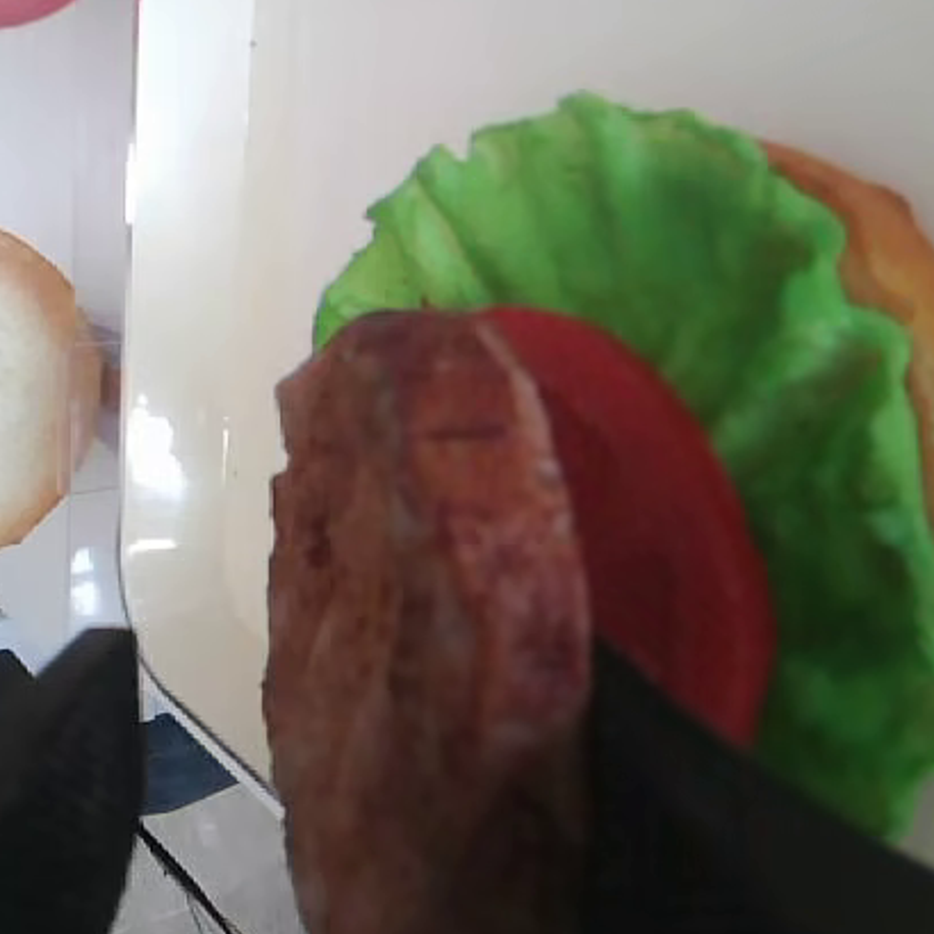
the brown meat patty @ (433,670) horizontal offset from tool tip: Right by 1.0cm.
